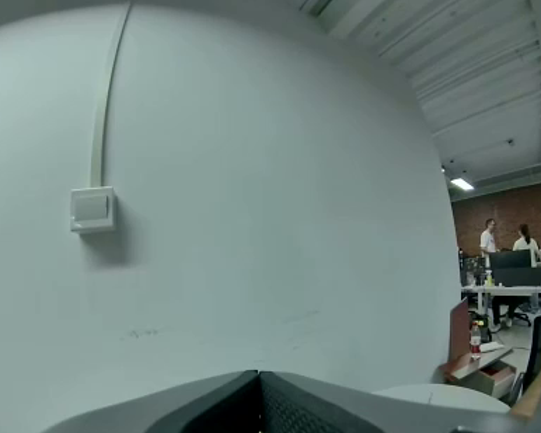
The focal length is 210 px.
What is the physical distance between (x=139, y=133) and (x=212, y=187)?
233 millimetres

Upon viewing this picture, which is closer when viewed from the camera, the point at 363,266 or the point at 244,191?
the point at 244,191

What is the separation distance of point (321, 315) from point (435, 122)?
312.3 centimetres

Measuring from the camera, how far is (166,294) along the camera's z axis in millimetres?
408

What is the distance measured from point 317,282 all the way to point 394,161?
82.8 cm

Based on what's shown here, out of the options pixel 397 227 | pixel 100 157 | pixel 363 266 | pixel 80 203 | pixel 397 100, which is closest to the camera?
pixel 80 203

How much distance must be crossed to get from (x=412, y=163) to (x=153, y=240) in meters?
1.39

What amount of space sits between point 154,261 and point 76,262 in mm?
172

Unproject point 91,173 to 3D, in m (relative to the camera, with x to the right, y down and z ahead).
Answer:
(-0.397, -0.119, 0.400)

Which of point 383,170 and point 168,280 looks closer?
point 168,280

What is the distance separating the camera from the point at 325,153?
0.78m

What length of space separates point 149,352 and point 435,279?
1.40 meters

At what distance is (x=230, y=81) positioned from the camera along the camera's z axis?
0.67m

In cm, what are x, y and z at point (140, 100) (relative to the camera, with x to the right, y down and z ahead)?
(-33.9, -33.3, 50.9)

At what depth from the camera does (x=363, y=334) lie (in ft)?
2.12

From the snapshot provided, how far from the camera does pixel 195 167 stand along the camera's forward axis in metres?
0.53

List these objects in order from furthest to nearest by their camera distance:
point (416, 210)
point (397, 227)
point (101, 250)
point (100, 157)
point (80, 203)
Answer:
1. point (416, 210)
2. point (397, 227)
3. point (100, 157)
4. point (101, 250)
5. point (80, 203)

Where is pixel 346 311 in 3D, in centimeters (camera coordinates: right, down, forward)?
(25.9, 30.6, 63.1)

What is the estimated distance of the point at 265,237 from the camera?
56.1cm

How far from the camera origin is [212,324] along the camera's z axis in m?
0.43

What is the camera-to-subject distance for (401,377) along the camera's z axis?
27.84 inches

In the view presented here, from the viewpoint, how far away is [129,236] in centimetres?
41.0

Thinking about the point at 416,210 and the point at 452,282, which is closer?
the point at 416,210
